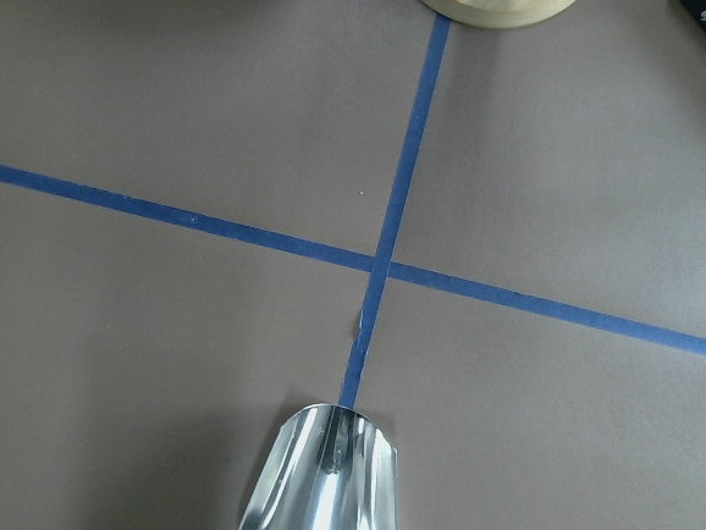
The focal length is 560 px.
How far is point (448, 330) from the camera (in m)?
0.35
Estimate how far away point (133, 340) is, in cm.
34.4
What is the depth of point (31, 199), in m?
0.34
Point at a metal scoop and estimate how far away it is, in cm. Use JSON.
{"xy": [319, 524], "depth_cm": 32.4}
